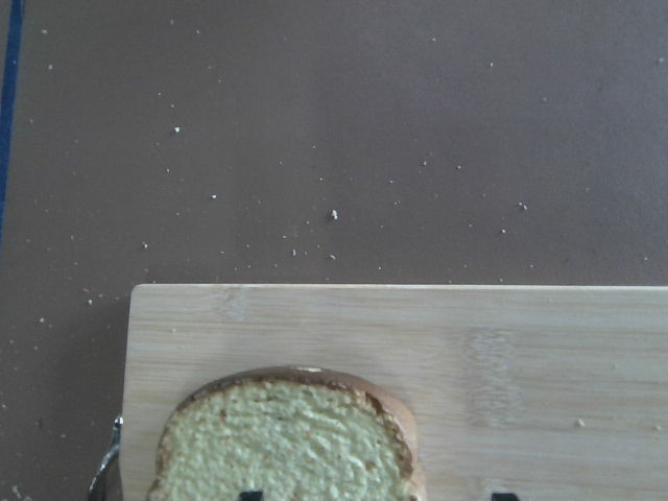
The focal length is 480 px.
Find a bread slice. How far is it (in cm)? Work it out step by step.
Position in the image: (293, 433)
Endpoints: (163, 434), (415, 434)
Size in pixels = 415 - 163 = 252 px
Real size ≈ 10.0 cm
Depth = focal length * real size / size in pixels = 480 * 10.0 / 252 = 19.0 cm
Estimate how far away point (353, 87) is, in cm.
23.8
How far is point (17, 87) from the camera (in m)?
0.279
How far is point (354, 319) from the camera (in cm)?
20.6
